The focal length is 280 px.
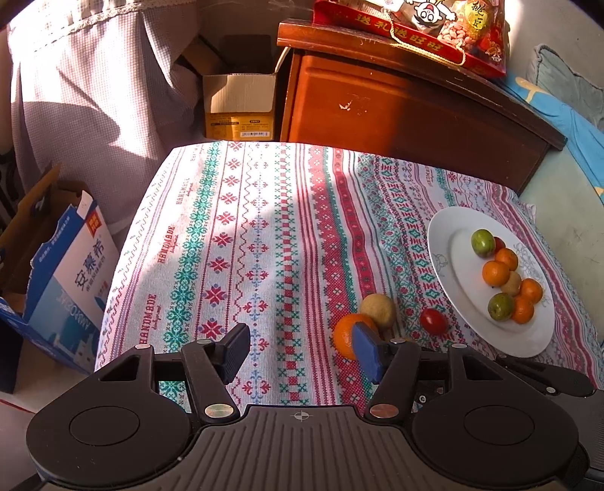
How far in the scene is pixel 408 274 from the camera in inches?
9.96

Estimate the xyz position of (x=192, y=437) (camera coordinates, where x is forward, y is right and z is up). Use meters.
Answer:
(0.051, -0.025, -0.040)

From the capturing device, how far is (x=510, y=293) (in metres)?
0.245

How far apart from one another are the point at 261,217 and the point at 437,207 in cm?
22.4

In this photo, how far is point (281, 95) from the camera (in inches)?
17.19

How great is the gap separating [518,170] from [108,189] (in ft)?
2.387

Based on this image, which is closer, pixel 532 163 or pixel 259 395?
pixel 259 395

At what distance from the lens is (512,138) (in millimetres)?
324

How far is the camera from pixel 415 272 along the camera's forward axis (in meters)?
0.259

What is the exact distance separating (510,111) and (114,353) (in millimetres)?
526

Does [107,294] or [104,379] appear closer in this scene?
[104,379]

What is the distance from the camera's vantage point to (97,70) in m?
0.252

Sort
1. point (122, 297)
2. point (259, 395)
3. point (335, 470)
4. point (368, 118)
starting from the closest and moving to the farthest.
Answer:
point (335, 470) < point (259, 395) < point (122, 297) < point (368, 118)

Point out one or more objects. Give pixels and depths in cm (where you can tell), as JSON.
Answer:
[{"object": "wooden cabinet", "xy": [395, 105], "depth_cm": 31.2}, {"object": "kiwi", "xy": [379, 309], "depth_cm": 19.9}, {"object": "red snack bag", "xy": [415, 27]}, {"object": "mandarin", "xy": [345, 335], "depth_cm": 18.5}, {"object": "blue-white carton", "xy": [72, 271], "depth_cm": 32.3}]

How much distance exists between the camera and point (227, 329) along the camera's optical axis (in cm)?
19.5

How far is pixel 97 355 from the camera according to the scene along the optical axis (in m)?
0.160

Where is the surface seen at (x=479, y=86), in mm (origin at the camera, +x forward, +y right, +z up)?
(260, 229, 226)

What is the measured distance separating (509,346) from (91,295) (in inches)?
23.01
